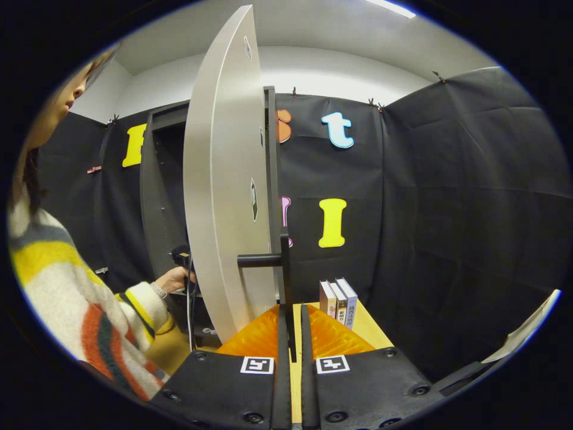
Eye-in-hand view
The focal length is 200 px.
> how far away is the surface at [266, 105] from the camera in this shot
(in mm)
417 mm
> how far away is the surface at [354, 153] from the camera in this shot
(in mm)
1062 mm
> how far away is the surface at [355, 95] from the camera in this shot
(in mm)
1044 mm
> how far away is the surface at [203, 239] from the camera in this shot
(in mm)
92 mm
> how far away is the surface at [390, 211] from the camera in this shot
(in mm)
1048 mm
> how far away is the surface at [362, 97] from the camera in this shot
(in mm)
1043 mm
